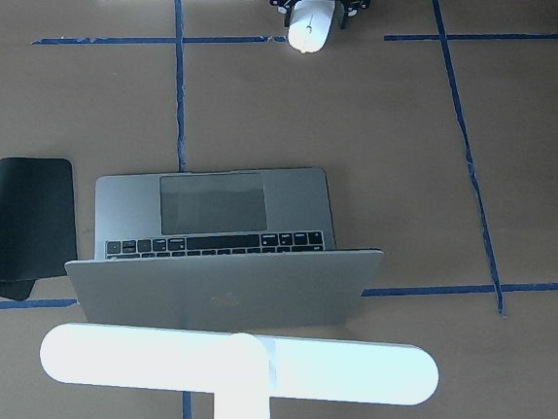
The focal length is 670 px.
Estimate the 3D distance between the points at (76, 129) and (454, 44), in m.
0.577
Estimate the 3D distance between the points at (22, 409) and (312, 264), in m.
0.386
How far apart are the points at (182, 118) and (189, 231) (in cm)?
17.9
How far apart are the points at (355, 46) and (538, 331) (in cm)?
47.8
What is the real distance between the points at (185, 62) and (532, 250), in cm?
54.3
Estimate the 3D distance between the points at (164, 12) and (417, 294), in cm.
55.5
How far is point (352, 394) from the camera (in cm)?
46.2
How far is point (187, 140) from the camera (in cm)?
92.5
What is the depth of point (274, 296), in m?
0.720
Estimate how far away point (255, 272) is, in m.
0.655
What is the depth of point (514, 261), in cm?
87.9
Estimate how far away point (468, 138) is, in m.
0.954
